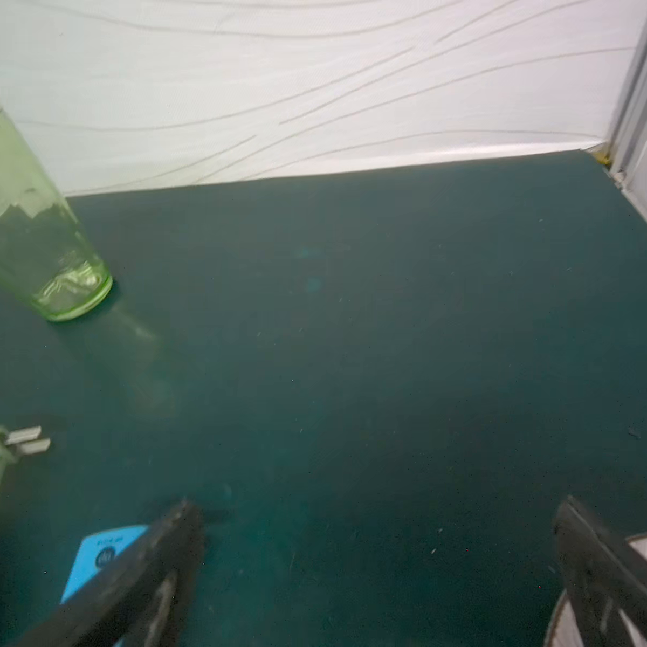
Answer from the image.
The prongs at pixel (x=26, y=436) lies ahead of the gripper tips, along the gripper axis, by 11.9 cm.
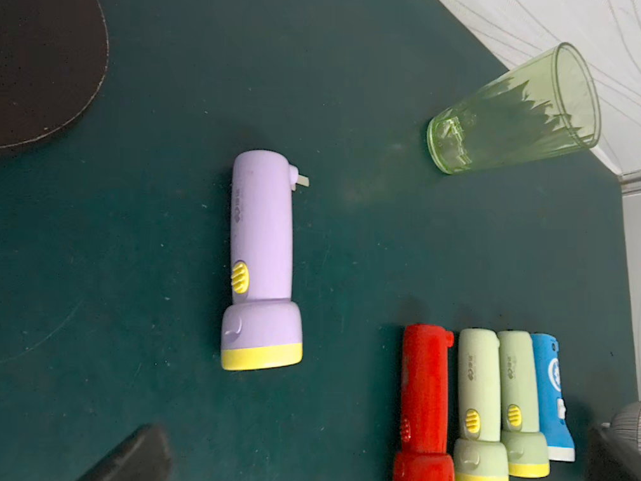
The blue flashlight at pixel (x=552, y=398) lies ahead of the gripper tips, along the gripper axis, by 24.7 cm.
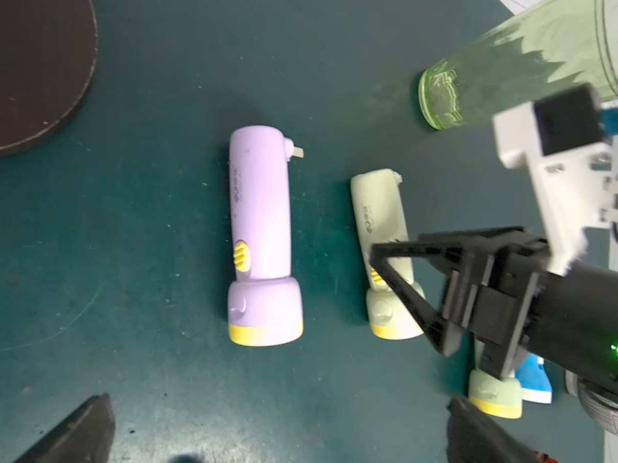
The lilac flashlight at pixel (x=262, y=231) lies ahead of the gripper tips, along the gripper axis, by 11.6 cm.
